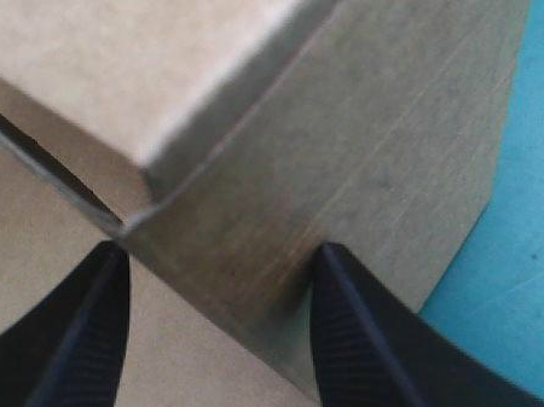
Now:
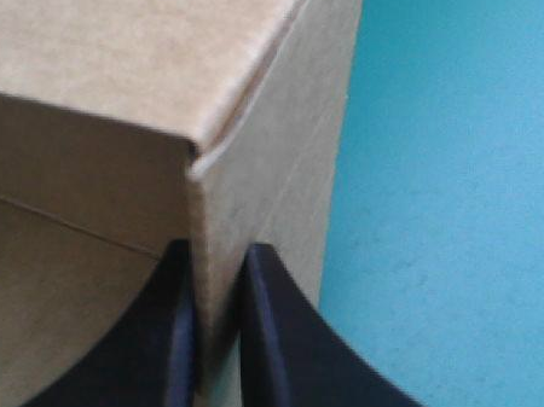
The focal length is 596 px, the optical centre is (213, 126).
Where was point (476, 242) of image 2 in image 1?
out of view
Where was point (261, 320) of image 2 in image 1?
on the gripper
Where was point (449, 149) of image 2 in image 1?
out of view
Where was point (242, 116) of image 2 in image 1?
moved
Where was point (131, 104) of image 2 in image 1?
moved
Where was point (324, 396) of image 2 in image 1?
on the gripper
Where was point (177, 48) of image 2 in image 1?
moved
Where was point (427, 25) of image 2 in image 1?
out of view
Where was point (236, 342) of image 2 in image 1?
on the gripper
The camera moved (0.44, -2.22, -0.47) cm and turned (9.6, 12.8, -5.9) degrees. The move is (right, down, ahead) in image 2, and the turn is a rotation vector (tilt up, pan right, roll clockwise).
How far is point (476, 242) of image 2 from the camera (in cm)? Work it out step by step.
In image 1: out of view, so can't triangulate
Depth by eye ~ 26.7 cm
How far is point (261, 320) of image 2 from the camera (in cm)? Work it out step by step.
In image 1: it moves with the camera, so can't triangulate
Depth by eye ~ 8.8 cm
